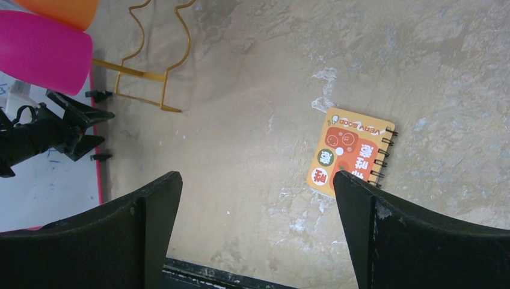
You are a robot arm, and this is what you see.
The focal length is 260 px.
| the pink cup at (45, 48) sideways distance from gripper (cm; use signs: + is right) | -23.8 |
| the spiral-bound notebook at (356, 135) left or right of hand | right |
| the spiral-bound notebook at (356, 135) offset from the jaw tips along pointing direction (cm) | 12.0 |
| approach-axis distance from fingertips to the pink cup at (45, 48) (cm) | 18.6 |
